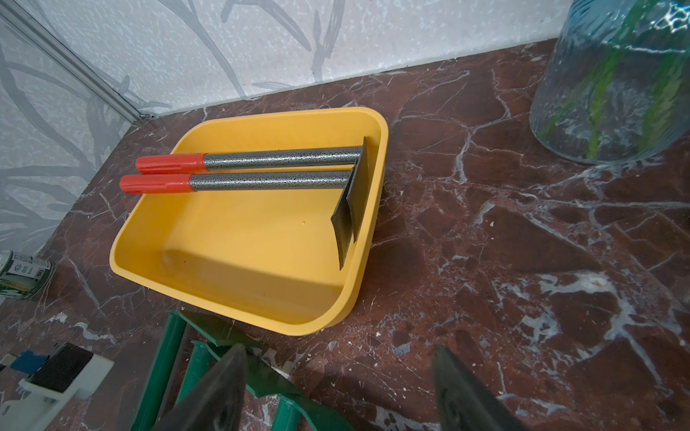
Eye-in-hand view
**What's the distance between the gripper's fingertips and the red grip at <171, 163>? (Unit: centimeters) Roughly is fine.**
Something like 37 cm.

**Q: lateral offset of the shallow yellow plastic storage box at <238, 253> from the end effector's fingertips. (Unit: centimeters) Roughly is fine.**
It comes to 14 cm left.

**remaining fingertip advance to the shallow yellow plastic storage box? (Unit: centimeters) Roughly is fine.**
Approx. 22 cm.

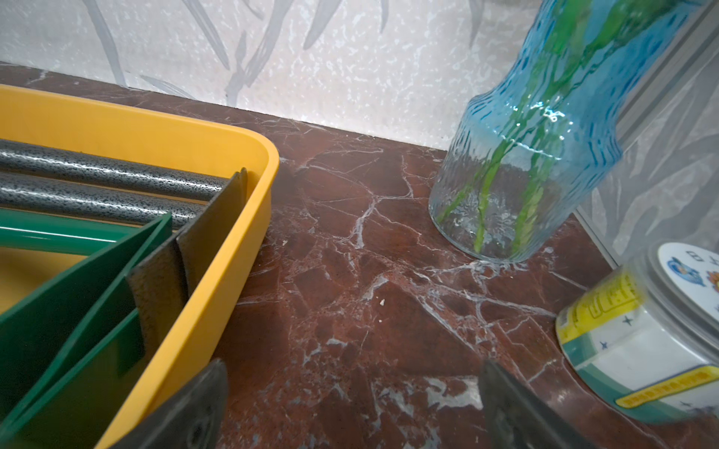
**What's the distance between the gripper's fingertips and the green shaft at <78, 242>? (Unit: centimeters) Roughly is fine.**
Something like 20 cm.

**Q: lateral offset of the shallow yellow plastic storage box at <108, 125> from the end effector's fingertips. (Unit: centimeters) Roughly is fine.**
It comes to 22 cm left.

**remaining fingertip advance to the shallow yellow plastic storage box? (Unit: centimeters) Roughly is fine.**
Approx. 18 cm.

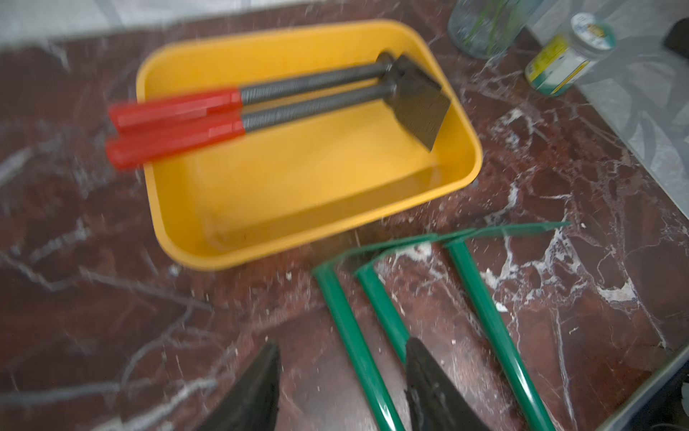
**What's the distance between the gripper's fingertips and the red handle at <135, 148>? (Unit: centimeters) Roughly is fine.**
Something like 23 cm.

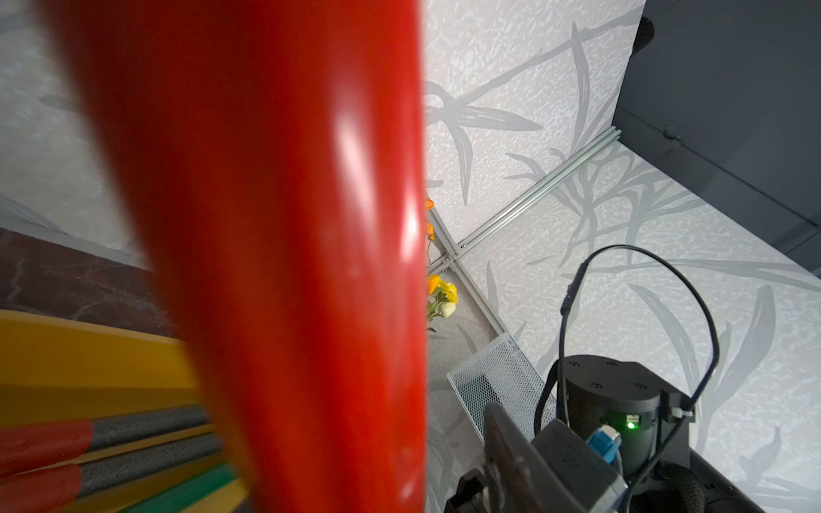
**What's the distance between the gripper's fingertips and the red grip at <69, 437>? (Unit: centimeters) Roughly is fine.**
Something like 26 cm.

